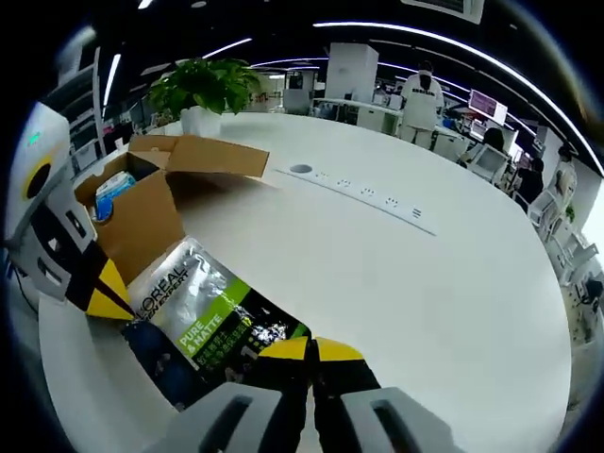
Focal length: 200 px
- the open box at (x=156, y=193) observed depth: 15.0 centimetres
- the white table at (x=415, y=283) distance to camera: 18.2 centimetres
- farther of point (x=276, y=127) and point (x=239, y=89): point (x=276, y=127)
